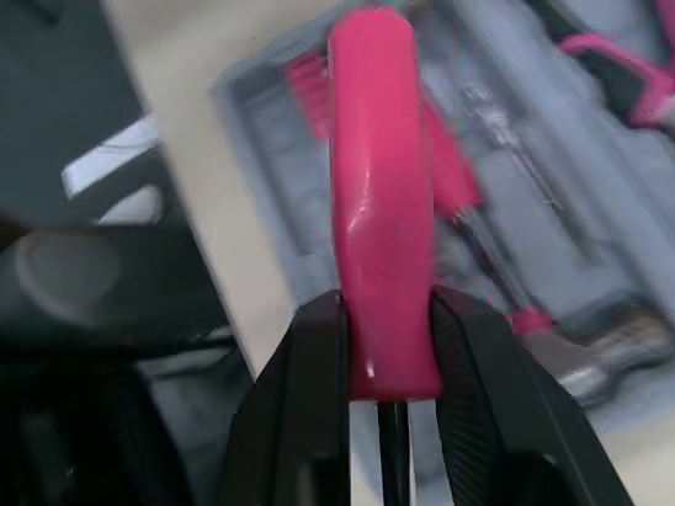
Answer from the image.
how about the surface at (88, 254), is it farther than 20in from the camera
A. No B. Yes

A. No

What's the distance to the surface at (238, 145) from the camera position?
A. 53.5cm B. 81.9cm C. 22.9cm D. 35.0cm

C. 22.9cm

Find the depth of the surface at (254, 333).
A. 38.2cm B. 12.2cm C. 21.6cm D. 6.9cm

C. 21.6cm

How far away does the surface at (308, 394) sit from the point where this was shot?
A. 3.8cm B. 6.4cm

B. 6.4cm

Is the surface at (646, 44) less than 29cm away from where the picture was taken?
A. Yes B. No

A. Yes

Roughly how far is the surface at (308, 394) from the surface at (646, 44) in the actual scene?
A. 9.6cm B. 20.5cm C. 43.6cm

B. 20.5cm

